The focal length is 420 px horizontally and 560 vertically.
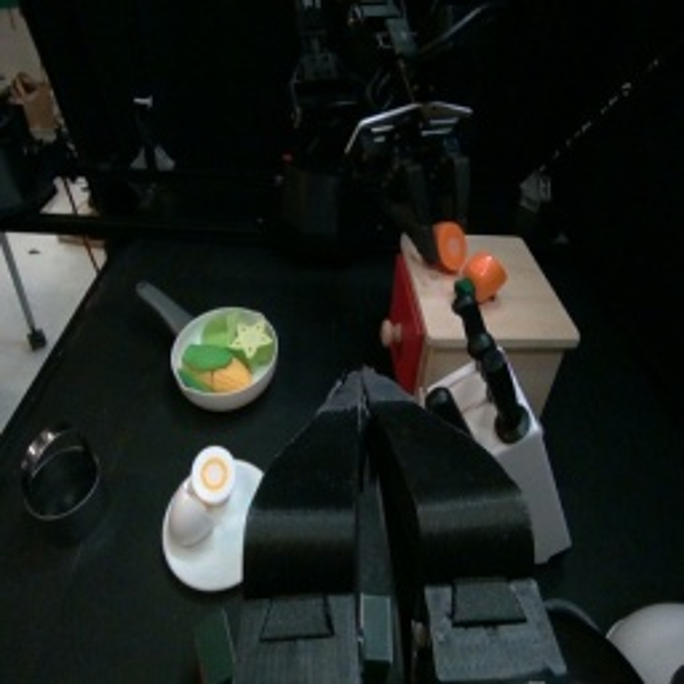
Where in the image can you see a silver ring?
(54, 474)

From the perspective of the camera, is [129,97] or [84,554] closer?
[84,554]

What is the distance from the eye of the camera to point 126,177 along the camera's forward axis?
803 millimetres

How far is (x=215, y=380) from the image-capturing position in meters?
0.460

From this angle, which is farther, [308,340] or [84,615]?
[308,340]

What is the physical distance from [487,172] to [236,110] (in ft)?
1.684

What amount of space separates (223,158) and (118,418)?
0.532 m

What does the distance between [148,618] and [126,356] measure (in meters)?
0.270

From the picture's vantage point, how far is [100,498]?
38.4cm

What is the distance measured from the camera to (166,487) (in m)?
0.407

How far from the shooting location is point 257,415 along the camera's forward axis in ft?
1.547

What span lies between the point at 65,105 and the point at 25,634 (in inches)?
28.76

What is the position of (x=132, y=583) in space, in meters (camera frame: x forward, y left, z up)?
(0.347, 0.175, -0.151)

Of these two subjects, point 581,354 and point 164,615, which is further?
point 581,354

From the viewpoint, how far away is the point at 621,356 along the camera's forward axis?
0.584 meters

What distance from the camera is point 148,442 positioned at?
44.1cm

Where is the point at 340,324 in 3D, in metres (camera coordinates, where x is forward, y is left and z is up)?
(0.584, 0.001, 0.019)

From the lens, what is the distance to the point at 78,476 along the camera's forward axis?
0.389 meters
